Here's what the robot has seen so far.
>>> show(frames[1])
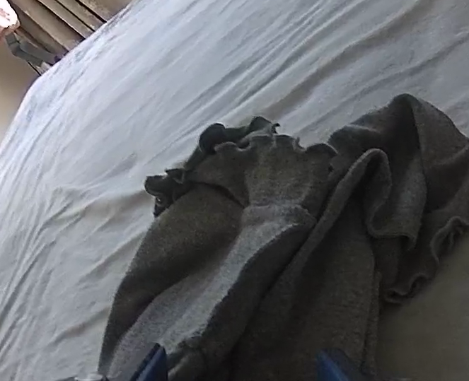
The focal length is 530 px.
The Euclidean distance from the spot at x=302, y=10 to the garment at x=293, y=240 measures thirty-seven centimetres.
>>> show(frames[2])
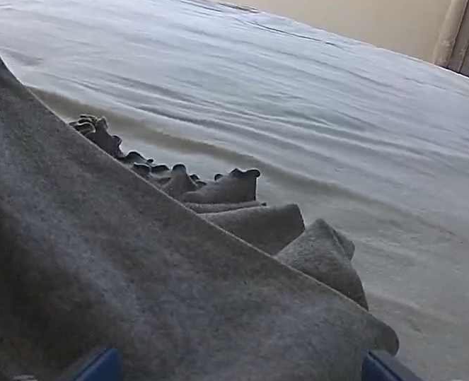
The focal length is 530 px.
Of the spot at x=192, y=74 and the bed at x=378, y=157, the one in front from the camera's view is the bed at x=378, y=157.
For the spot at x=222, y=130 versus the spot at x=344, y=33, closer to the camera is the spot at x=222, y=130.
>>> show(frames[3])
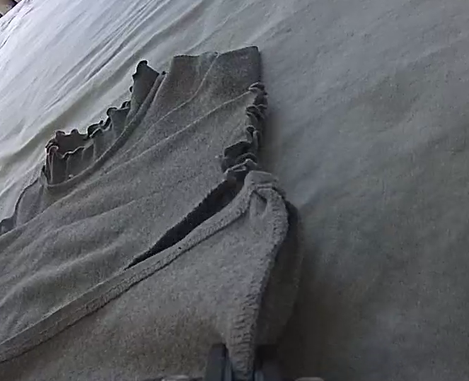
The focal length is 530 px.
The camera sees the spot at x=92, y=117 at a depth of fifty centimetres.
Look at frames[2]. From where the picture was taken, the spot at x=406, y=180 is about forty-five centimetres away.
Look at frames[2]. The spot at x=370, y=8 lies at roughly two hundred twenty-seven centimetres from the camera.
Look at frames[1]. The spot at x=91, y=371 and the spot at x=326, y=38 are thirty-three centimetres apart.
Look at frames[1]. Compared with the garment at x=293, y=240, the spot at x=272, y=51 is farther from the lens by twenty-nine centimetres.
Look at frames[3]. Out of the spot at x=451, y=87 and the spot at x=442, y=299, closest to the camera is the spot at x=442, y=299.
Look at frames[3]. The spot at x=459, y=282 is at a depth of seventeen centimetres.
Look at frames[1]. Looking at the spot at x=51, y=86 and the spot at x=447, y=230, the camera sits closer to the spot at x=447, y=230.
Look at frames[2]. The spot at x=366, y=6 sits two hundred twenty-seven centimetres from the camera.
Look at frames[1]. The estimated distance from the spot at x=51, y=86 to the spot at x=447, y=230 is one hundred forty-five centimetres.
